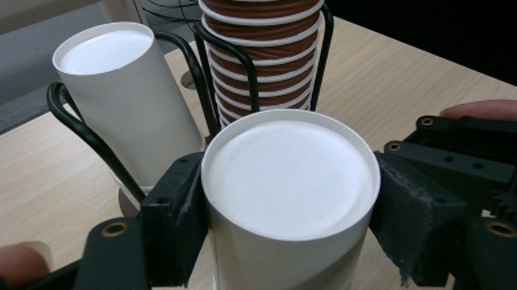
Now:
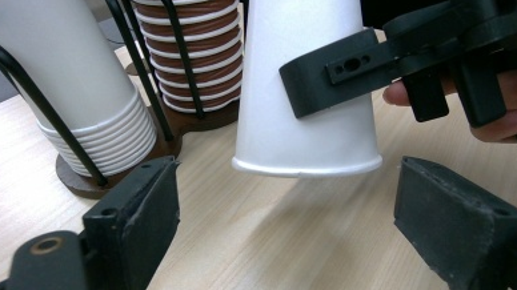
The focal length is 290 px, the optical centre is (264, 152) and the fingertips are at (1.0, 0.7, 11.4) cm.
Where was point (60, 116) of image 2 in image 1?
[133, 177]
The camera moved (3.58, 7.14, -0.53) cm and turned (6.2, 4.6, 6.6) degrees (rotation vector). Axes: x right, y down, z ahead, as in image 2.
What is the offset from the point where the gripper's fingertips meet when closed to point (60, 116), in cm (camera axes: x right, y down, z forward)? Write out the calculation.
Same point in image 1: (133, 177)
Lens distortion: small
Corrected for the turn = (133, 177) rotated by (-6.2, -4.6, -6.6) degrees = (107, 228)
Disparity in y = 228 - 116 = 112 px
Pixels from centre = 228 - 152 = 76 px
Depth = (focal length · move down - pixels from centre · move ahead) / disparity = (290 · 7.14 - 76 · (-0.53)) / 112 = (2070.6 - (-40.28)) / 112 = 2110.88 / 112 = 18.8 cm
Right of the camera = (x - centre x) · depth / focal length = (60 - 264) · 18.8 / 290 = -13.2 cm
Down from the camera = (y - centre y) · depth / focal length = (116 - 152) · 18.8 / 290 = -2.3 cm
From the fingertips = (right, down, depth) - fingertips = (-13.2, -2.3, 18.8) - (1.0, 0.7, 11.4) = (-14.2, -3.0, 7.4) cm
Would closing now pinch that exact spot? no
